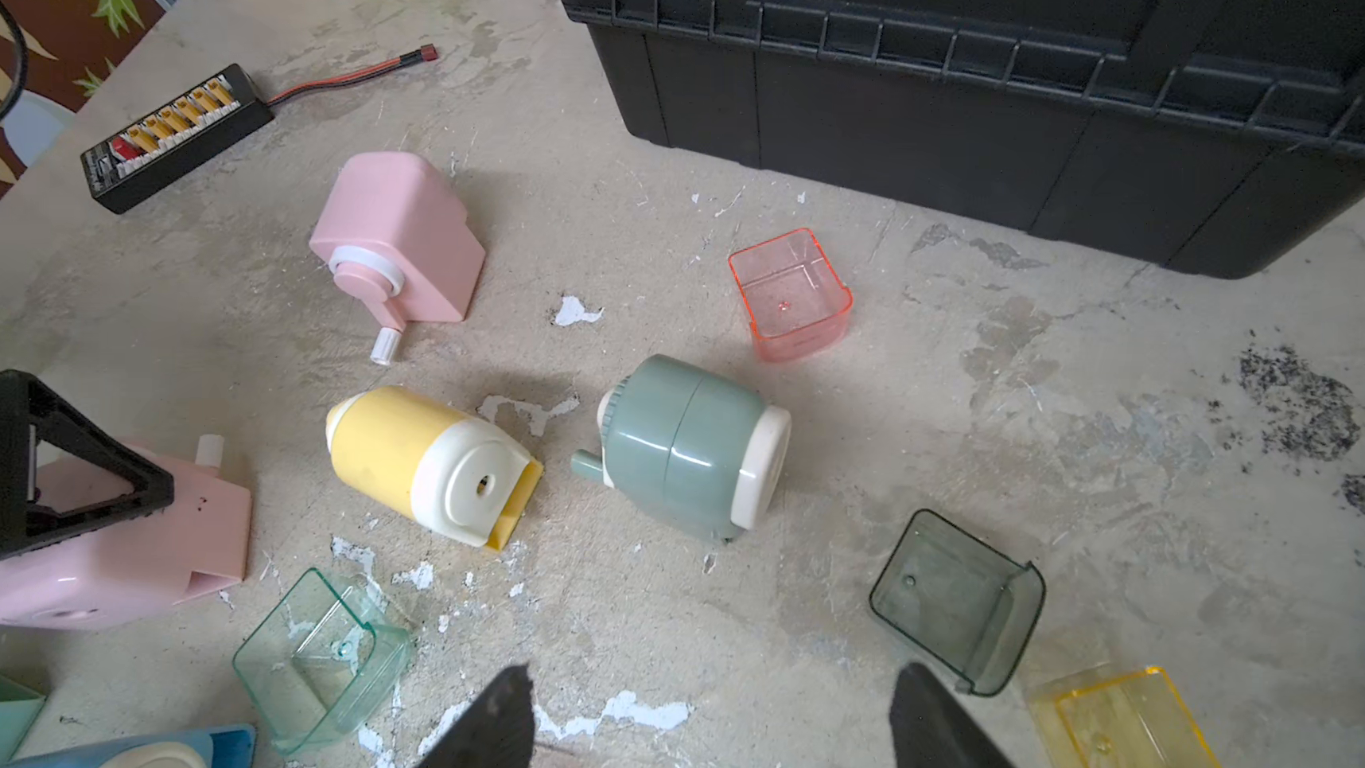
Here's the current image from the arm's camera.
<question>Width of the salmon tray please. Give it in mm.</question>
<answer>59 mm</answer>
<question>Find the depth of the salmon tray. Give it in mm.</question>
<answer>323 mm</answer>
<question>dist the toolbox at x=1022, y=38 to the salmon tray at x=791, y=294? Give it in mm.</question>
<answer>153 mm</answer>
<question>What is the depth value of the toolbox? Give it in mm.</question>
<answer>226 mm</answer>
